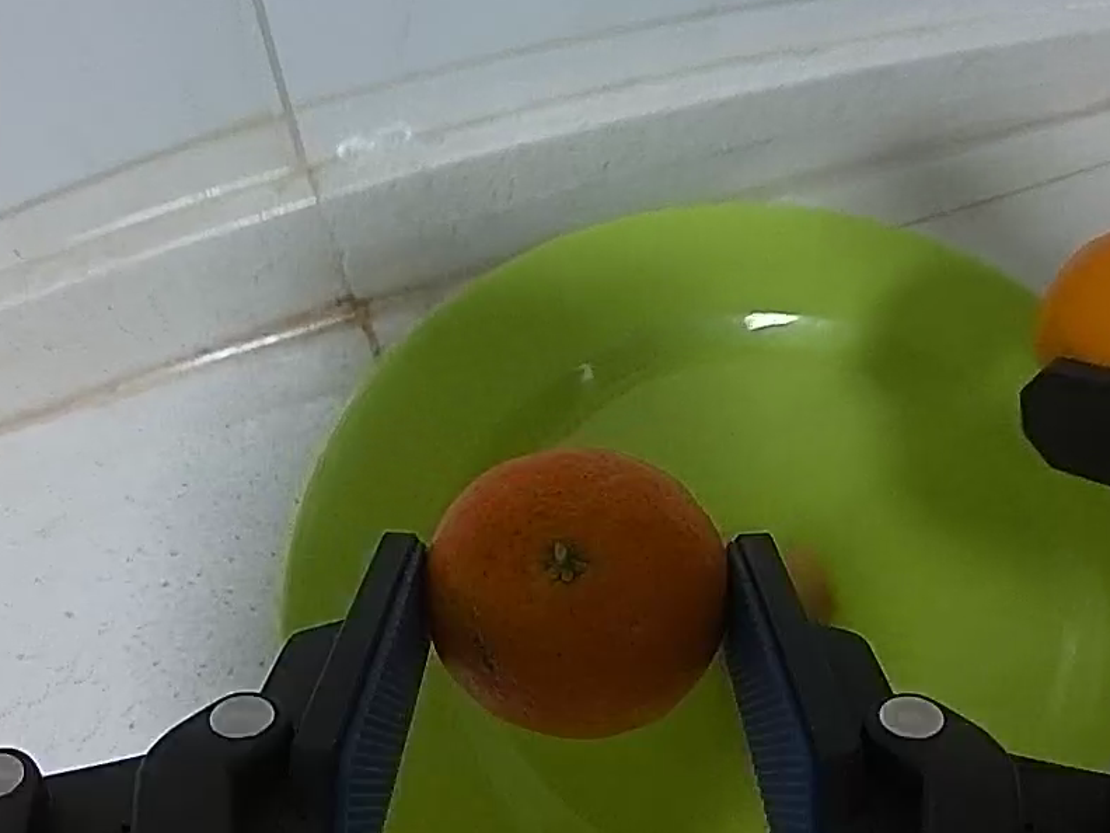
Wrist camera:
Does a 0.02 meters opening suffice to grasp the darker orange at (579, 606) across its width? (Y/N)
N.
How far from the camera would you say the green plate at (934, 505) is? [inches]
7.8 inches.
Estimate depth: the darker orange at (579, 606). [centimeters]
9.7 centimeters.
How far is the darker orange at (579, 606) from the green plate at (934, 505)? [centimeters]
13.3 centimeters.
